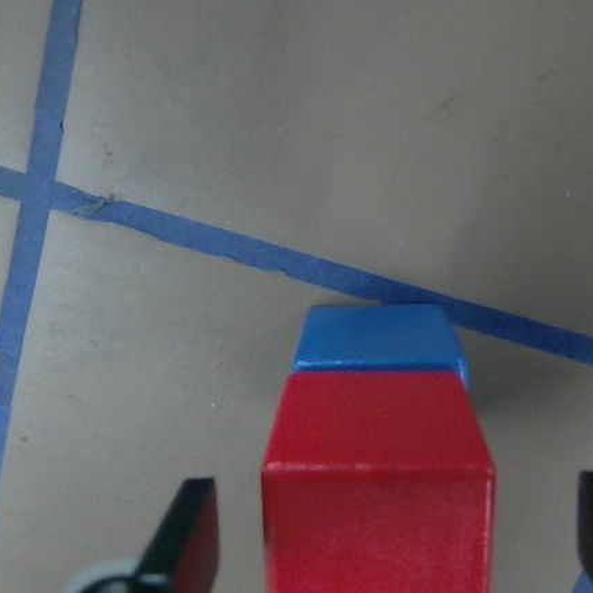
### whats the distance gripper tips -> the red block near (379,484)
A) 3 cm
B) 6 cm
A

